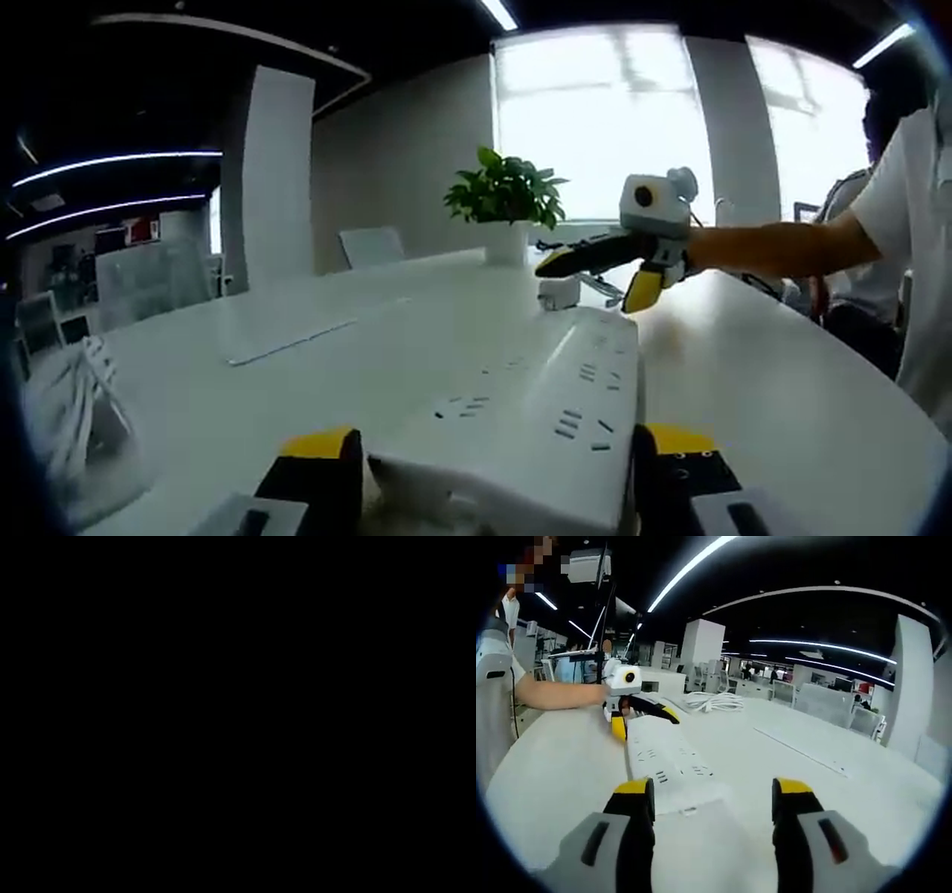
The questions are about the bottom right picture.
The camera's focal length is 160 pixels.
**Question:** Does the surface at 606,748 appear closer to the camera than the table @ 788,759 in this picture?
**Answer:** Yes

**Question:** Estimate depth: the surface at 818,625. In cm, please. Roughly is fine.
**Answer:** 285 centimetres

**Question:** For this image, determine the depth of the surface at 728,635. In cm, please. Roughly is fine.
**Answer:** 540 centimetres

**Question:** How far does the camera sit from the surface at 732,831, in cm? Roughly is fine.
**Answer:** 12 centimetres

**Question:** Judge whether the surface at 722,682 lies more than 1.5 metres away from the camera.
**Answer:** Yes

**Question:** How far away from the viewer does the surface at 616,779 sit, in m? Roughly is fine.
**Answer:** 0.16 metres

